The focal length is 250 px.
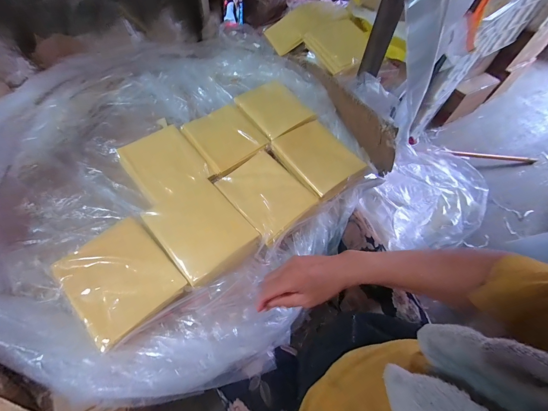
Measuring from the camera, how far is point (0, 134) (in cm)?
60.0

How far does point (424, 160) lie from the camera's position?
3.568 feet

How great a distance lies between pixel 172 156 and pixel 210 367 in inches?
18.02

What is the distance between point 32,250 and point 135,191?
8.51 inches

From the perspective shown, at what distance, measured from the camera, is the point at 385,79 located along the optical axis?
2.435ft

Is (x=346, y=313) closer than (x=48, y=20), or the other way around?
(x=346, y=313)

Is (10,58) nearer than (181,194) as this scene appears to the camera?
No

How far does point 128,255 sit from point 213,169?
0.857 ft

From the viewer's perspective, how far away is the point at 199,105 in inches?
28.71

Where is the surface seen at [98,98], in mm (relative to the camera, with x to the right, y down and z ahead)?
(-506, -308, 714)

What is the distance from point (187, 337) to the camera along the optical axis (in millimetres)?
416

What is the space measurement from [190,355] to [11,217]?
468 mm

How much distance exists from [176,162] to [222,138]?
13.1 centimetres

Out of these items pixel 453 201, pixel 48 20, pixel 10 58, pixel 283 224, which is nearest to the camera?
pixel 283 224

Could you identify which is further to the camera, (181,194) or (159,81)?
(159,81)

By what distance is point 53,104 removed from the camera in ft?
2.279

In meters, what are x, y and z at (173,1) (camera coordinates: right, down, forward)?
(-0.322, -0.653, 0.790)

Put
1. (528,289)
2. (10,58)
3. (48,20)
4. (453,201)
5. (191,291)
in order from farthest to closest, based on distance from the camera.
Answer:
(453,201)
(48,20)
(10,58)
(191,291)
(528,289)

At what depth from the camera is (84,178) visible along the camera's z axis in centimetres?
58.5

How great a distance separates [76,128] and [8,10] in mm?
501

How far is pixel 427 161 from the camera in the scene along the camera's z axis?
1.085 metres

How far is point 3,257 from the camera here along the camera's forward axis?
0.470 m

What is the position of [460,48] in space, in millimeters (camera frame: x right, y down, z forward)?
(523, -440, 688)
